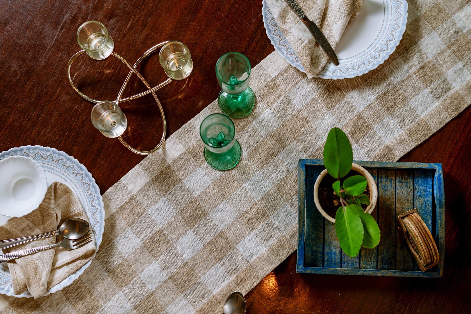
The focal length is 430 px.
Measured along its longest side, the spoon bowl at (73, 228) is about 6.2 cm.
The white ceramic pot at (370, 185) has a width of 9.7 cm.
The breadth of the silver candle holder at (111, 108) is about 19.7 cm.
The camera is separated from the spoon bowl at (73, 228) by 74.8 cm.
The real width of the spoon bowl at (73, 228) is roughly 3.8 cm.
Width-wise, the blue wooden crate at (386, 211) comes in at 26.1 cm.
